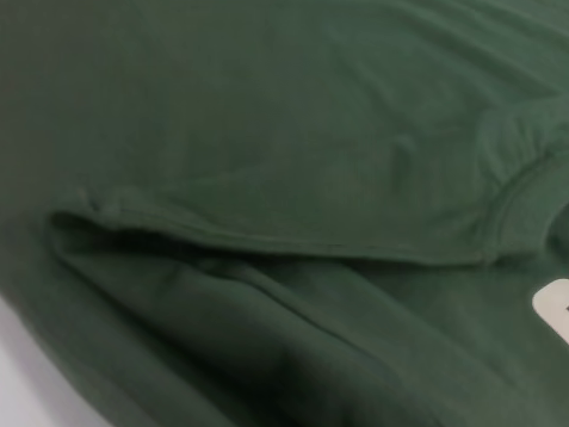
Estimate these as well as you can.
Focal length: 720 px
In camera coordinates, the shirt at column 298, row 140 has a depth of 13.6 inches.
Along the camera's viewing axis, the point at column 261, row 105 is 14.0 inches out.
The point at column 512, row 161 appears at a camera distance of 14.8 inches.
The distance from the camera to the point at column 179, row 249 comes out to 11.1 inches.
